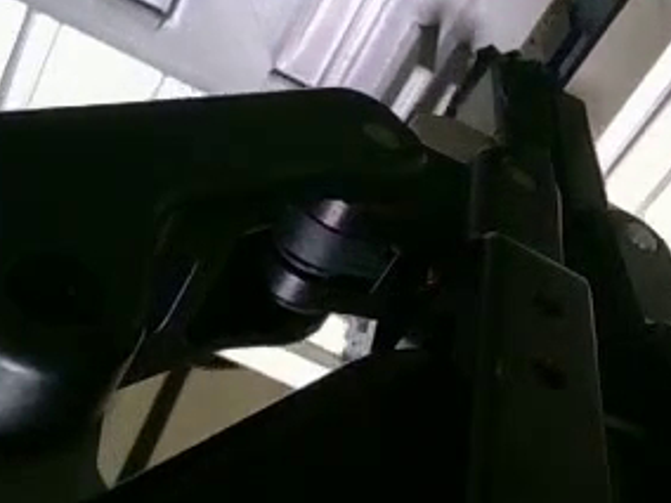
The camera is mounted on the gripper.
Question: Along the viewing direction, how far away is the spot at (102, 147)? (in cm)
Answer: 8.9 centimeters

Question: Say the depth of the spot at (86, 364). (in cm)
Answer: 7.2 centimeters

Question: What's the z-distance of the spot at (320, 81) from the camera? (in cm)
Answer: 24.8 centimeters

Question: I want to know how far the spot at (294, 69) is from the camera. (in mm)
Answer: 248 millimeters

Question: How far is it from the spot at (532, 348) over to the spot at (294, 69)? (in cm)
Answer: 17.7 centimeters

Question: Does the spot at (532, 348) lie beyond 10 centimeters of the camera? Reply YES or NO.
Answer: NO

